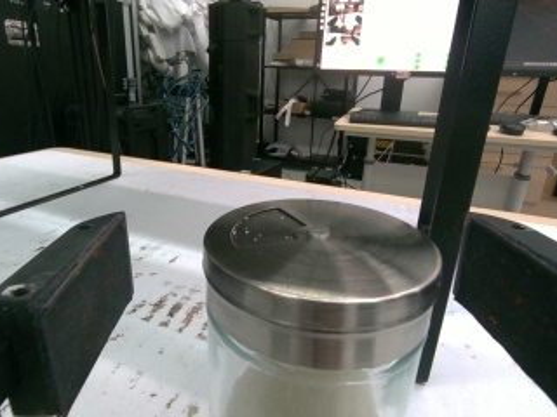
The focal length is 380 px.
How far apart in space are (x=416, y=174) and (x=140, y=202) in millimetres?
1415

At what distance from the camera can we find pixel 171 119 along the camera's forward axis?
2.21 metres

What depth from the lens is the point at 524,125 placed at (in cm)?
117.9

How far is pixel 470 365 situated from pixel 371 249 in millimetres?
154

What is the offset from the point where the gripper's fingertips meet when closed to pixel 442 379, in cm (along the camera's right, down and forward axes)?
(7.4, 7.4, 6.8)

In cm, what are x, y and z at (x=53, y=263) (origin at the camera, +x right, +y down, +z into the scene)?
(-4.1, 1.0, 6.6)

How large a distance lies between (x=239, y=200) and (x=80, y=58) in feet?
3.79

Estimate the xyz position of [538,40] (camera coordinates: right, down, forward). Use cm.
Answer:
(86.6, -56.1, 130.1)

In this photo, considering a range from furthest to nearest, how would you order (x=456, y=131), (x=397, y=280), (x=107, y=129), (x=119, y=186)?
(x=107, y=129) → (x=119, y=186) → (x=456, y=131) → (x=397, y=280)

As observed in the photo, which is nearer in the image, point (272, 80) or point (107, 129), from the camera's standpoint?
point (107, 129)

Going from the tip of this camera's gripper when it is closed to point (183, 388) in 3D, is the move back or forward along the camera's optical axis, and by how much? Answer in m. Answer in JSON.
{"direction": "forward", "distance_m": 0.052}

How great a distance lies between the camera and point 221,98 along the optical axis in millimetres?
2339

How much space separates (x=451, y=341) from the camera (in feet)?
0.68

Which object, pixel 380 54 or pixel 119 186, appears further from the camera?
pixel 380 54

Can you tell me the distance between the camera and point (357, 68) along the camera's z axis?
1446mm

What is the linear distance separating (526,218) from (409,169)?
1255 mm

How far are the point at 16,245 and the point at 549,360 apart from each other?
32.6 cm

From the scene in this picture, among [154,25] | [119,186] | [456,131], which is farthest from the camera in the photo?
[154,25]

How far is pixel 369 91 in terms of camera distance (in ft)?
9.58

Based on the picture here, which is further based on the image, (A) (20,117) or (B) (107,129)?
(A) (20,117)

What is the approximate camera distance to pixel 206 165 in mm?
2573

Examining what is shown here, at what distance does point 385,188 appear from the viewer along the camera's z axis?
165.2 cm

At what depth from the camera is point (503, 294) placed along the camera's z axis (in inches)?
3.27

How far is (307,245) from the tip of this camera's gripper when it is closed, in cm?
3.6

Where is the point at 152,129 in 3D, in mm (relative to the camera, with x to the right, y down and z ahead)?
(-685, -429, 2010)

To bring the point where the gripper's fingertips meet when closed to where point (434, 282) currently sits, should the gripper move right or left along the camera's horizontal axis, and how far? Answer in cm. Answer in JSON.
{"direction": "right", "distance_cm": 2.5}

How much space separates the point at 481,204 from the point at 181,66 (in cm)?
185.9
